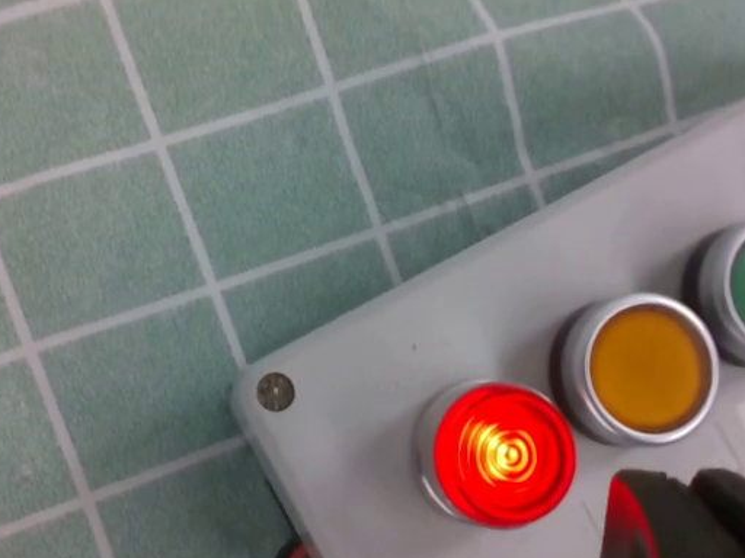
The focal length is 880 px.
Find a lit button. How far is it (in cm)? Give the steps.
Pixel: (496, 452)
Endpoints: (421, 455), (575, 455)
Size in pixels = 575 - 421 = 154 px
Actual size ~ 2.6 cm
Depth = focal length * actual size / size in pixels = 880 * 2.6 / 154 = 14.9 cm
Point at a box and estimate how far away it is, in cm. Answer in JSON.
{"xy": [351, 378], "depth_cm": 16.4}
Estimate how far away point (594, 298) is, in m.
0.17
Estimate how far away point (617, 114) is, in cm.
24.7
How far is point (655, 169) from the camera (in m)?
0.18
